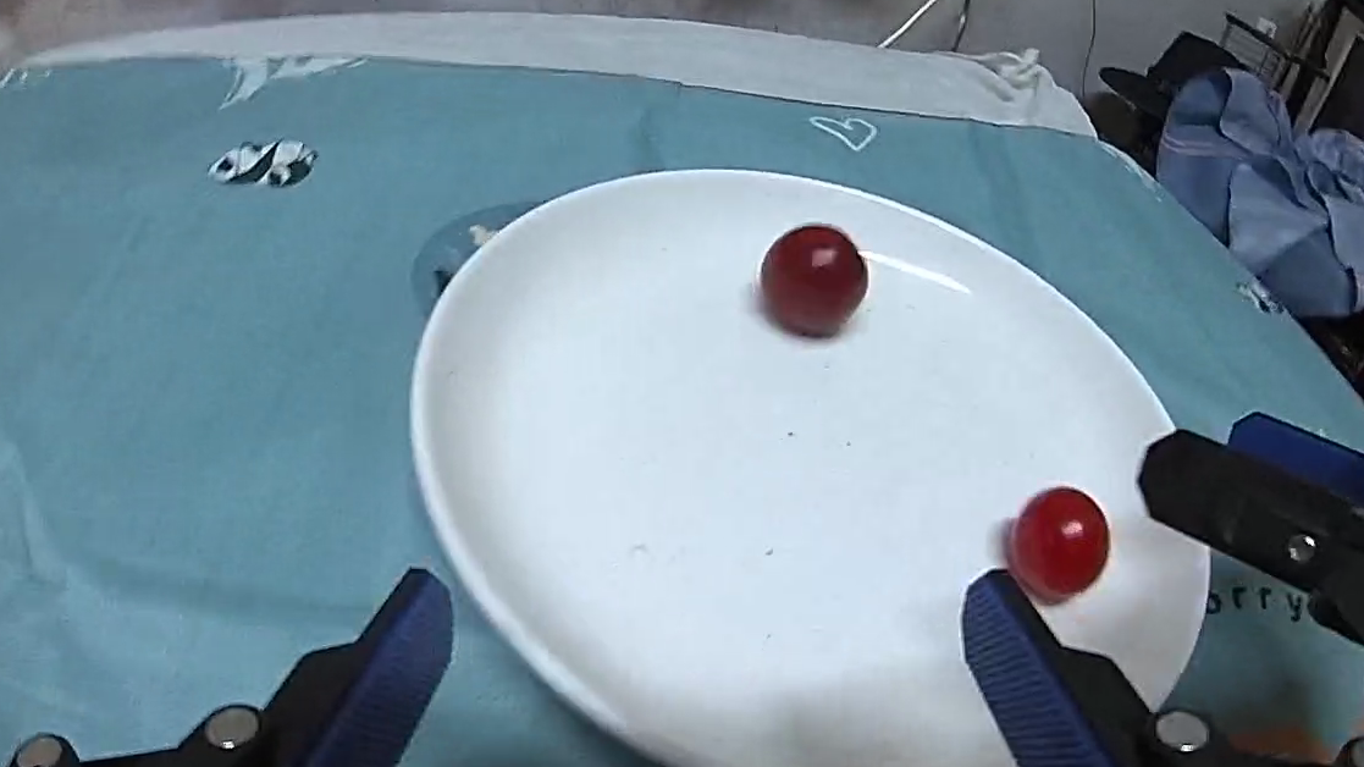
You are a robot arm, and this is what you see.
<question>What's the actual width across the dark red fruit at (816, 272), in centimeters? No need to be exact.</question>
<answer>4</answer>
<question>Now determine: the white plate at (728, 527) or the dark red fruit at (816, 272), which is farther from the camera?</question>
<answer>dark red fruit</answer>
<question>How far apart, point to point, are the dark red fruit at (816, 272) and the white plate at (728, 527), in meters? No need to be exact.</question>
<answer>0.10</answer>
